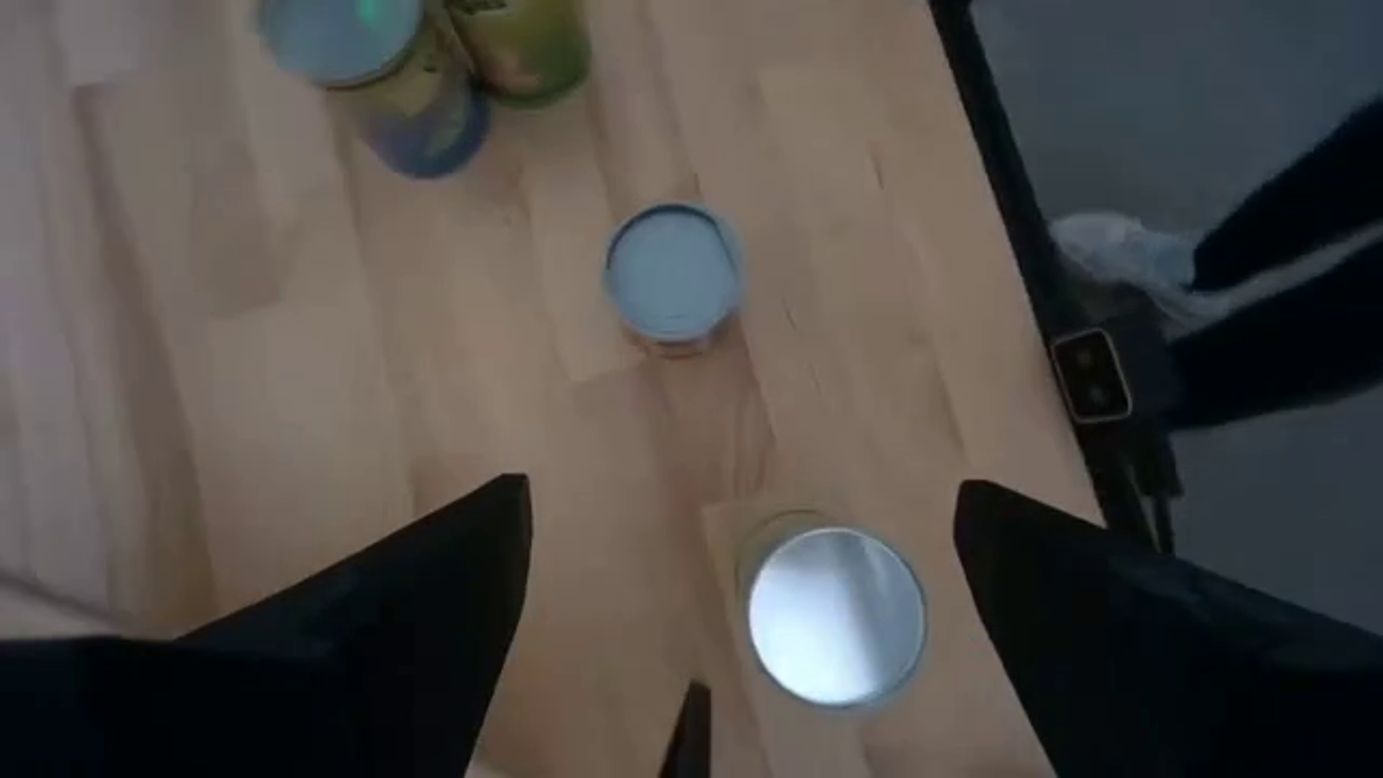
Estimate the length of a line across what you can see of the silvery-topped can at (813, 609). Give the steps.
True span ≈ 6.8 cm
Edge pixels: (740, 609), (925, 609)
Span in the image = 925 - 740 = 185 px
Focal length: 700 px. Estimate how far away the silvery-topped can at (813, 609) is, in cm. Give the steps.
Depth = focal length * true span / span in the image = 700 * 6.8 / 185 = 25.7 cm
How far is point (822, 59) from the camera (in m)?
0.38
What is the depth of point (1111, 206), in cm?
113.4
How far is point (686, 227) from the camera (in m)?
0.32
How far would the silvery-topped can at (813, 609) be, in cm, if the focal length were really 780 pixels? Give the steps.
Depth = focal length * true span / span in the image = 780 * 6.8 / 185 = 28.7 cm
